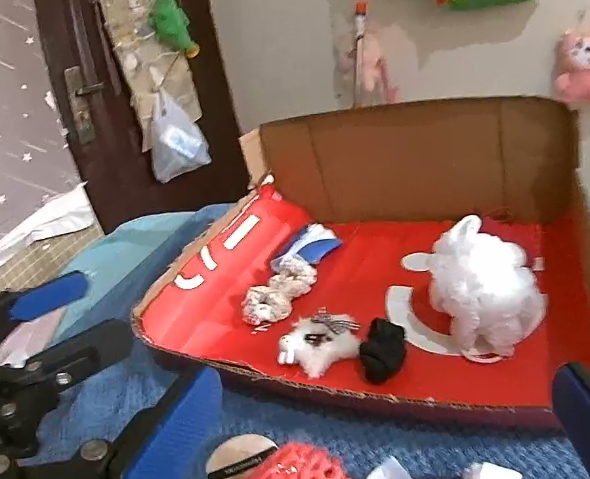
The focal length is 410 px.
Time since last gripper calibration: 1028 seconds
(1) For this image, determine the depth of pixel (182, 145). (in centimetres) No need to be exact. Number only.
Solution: 136
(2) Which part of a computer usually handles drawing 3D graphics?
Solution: The graphics processing unit (GPU).
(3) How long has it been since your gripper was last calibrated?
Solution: It has been 1028 seconds since my gripper was last calibrated.
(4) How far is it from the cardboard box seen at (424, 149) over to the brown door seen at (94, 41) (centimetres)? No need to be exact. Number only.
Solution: 129
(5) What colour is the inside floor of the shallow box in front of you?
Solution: It is red.
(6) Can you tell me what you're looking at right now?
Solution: I see a shallow cardboard box on a blue cloth, holding a white mesh pouf, a small fluffy white toy, a black bunched item and a few other small things, with a dark door behind.
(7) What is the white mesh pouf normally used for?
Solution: It is normally used for lathering soap and scrubbing the body while washing.
